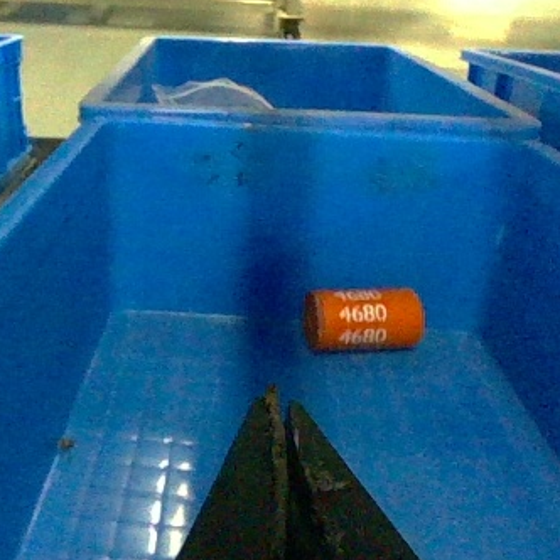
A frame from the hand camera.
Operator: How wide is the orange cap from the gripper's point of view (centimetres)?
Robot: 4.4 centimeters
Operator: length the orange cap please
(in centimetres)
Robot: 8.6 centimeters
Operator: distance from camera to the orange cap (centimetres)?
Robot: 48.3 centimeters
